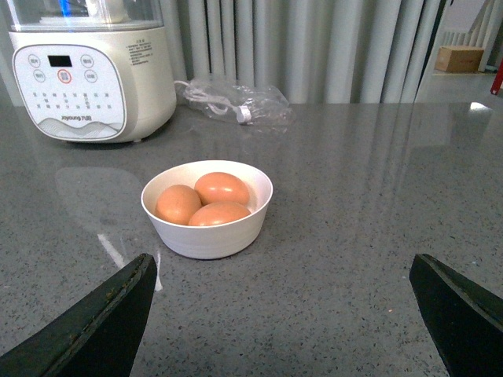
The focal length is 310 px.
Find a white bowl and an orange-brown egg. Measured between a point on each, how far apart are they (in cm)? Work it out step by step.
White bowl: at (215, 241), depth ≈ 24.7 cm
Orange-brown egg: at (217, 186), depth ≈ 30.2 cm
Offset across the image ≈ 4.5 cm
Depth offset = 30.2 - 24.7 = 5.5 cm
Total distance = √(offset across the image² + depth offset²) = √(4.5² + 5.5²) = 7.1 cm
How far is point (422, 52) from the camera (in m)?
0.656
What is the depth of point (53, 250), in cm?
28.2
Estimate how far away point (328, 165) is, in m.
0.432
